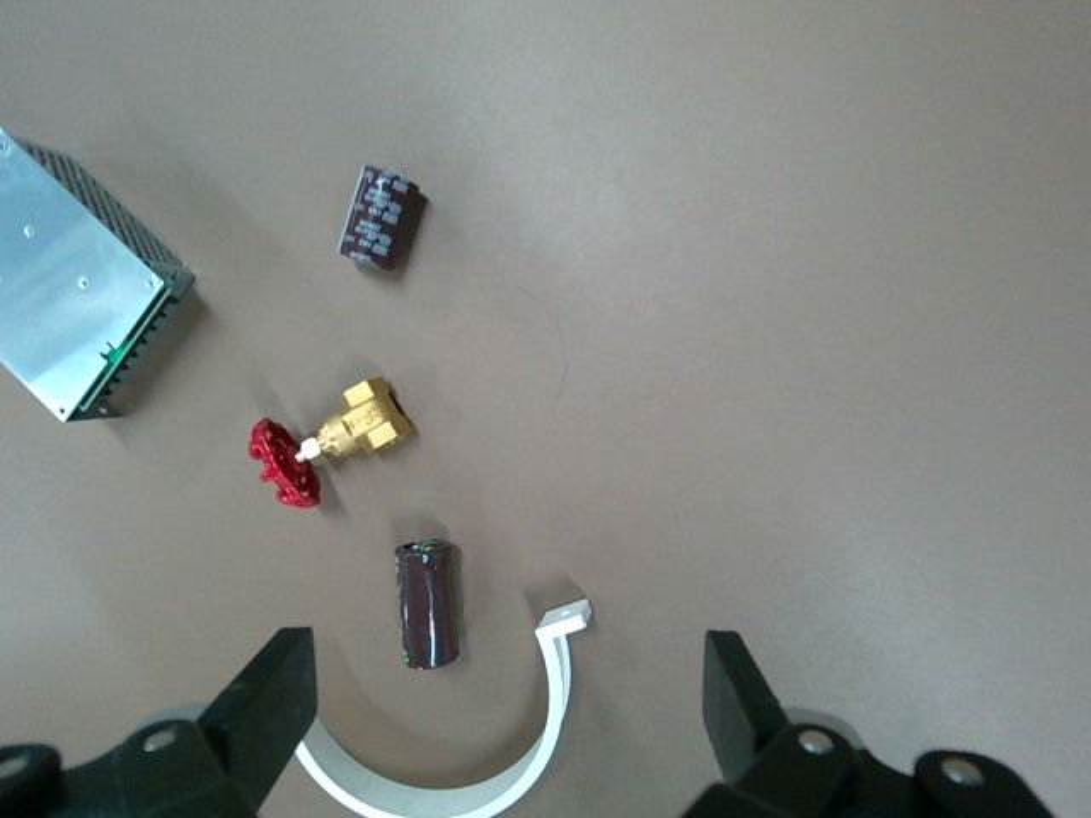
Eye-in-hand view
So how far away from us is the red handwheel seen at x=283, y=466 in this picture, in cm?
33.1 centimetres
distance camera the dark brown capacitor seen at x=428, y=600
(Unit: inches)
13.3 inches
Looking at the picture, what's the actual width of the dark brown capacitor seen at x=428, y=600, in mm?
31 millimetres
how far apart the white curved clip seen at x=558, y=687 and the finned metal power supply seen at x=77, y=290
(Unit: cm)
32.2 centimetres
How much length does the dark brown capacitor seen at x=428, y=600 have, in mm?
64 millimetres
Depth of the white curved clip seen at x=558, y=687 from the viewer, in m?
0.331 metres
